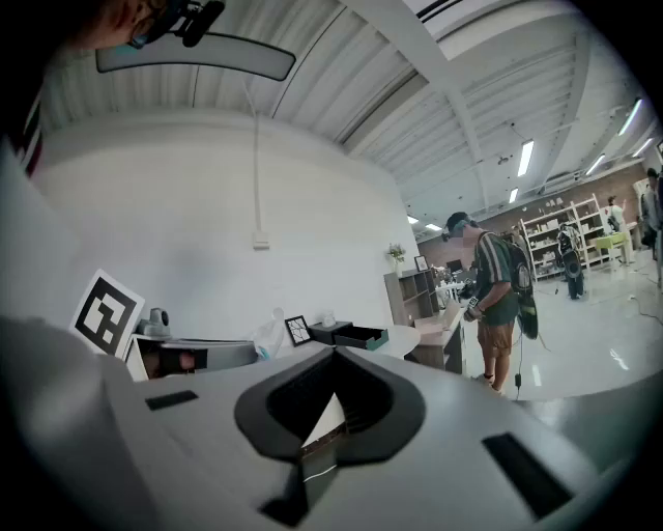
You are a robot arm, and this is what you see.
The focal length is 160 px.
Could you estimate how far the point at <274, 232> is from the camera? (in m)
Estimated at 0.861 m.
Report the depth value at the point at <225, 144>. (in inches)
30.0 in.
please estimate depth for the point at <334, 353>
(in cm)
Looks like 9.8 cm.
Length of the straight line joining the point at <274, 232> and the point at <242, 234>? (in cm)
17.5 cm or so.
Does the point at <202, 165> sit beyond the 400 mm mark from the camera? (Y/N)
Y
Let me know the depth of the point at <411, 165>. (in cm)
Somewhere near 205.5 cm.
